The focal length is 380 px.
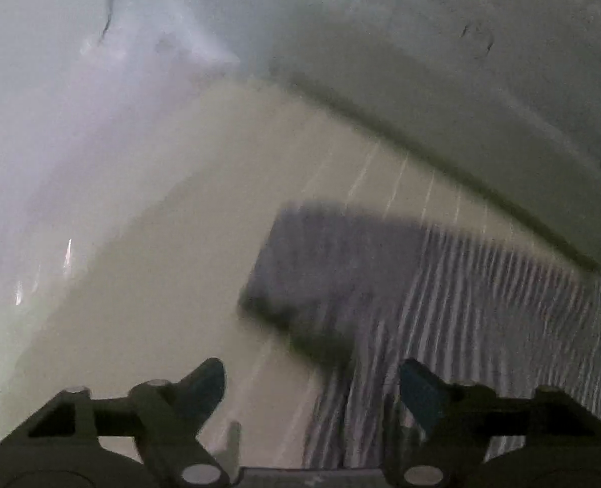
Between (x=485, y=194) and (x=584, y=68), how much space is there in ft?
0.633

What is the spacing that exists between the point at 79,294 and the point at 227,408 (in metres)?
0.136

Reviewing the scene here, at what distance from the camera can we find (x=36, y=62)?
378mm

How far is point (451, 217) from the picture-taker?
37.6 centimetres

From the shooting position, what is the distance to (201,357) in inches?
9.37

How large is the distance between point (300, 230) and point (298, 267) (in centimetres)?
3.8

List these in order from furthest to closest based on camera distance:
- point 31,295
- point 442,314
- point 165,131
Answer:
point 165,131 > point 442,314 > point 31,295

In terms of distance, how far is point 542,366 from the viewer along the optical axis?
269mm

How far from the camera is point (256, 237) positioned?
307mm

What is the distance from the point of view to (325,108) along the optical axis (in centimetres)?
43.5

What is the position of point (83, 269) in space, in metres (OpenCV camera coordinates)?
(-0.167, 0.016, 0.254)

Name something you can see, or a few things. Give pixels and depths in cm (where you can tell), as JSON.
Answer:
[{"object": "striped garment", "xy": [488, 307]}, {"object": "pale table", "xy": [172, 273], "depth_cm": 27.0}]

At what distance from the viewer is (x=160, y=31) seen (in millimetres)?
471

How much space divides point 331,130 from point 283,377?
28.7 centimetres

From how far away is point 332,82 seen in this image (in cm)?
40.0

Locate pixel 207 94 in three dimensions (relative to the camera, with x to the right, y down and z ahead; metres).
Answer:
(-0.112, -0.178, 0.413)

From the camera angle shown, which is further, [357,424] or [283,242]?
[283,242]

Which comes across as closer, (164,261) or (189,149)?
(164,261)
